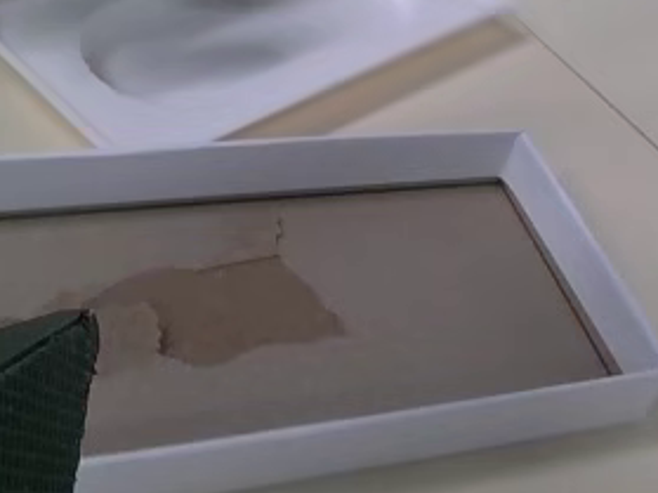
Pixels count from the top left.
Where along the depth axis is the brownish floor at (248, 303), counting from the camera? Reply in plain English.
In camera coordinates, the brownish floor at (248, 303) has a depth of 8.9 inches.
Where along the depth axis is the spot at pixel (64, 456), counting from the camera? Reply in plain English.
In camera coordinates, the spot at pixel (64, 456) has a depth of 3.5 inches.
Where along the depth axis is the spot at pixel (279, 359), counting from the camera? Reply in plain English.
In camera coordinates, the spot at pixel (279, 359) has a depth of 8.4 inches.
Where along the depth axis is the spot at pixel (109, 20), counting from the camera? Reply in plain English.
In camera coordinates, the spot at pixel (109, 20) has a depth of 11.9 inches.
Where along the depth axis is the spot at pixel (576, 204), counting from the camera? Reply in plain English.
In camera coordinates, the spot at pixel (576, 204) has a depth of 10.6 inches.
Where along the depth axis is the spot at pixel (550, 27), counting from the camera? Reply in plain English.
In camera coordinates, the spot at pixel (550, 27) has a depth of 13.3 inches.
